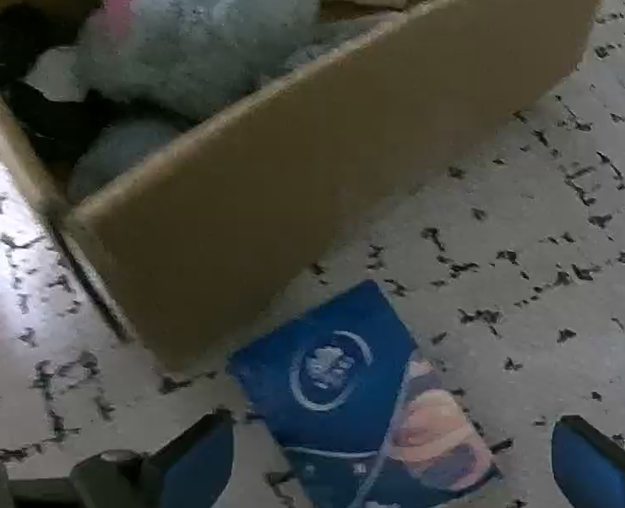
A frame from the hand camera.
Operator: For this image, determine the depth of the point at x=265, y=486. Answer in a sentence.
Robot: The distance between the camera and the point at x=265, y=486 comes out to 17.3 centimeters.
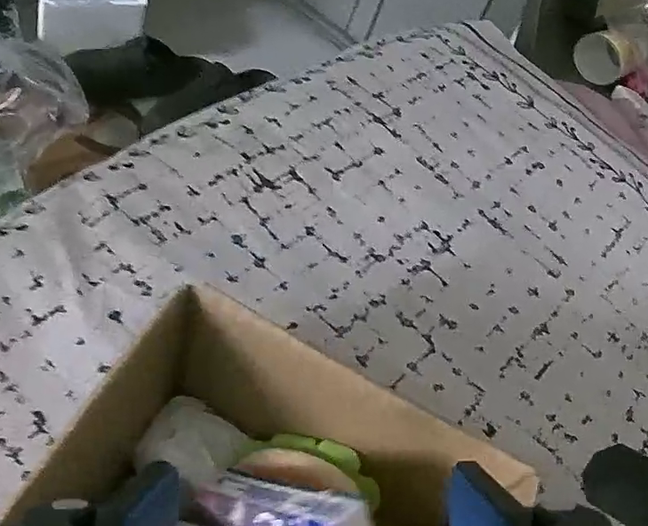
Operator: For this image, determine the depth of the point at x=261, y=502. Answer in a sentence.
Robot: The distance between the camera and the point at x=261, y=502 comes out to 22.1 centimeters.
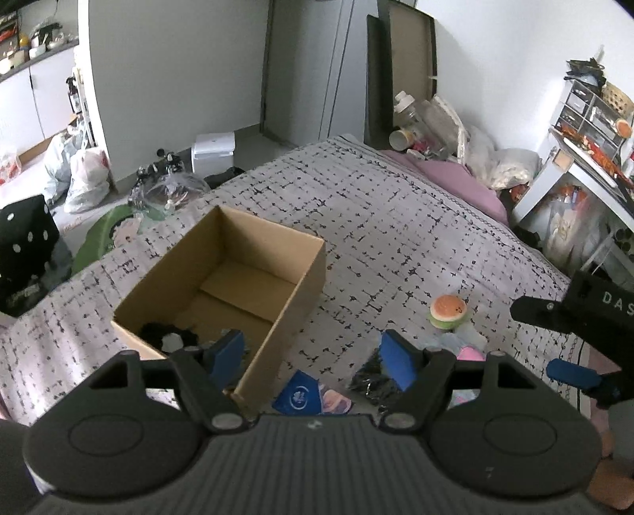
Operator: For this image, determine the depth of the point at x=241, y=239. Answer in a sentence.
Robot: The distance between the camera and the point at x=241, y=239 comes out to 36.8 centimeters.
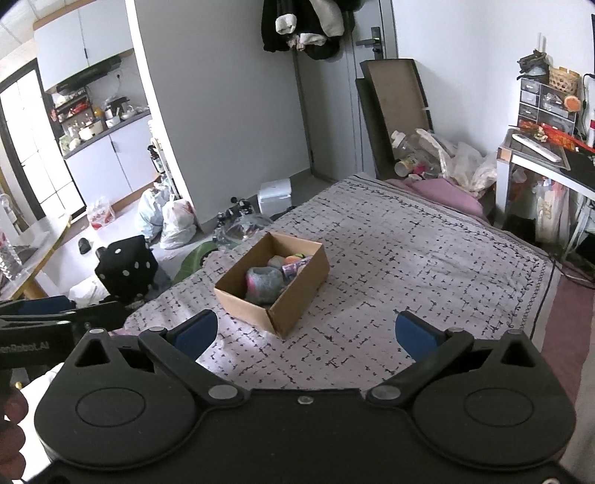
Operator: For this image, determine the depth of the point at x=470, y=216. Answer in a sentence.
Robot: The distance between the camera and the point at x=470, y=216 comes out to 67.4 centimeters.
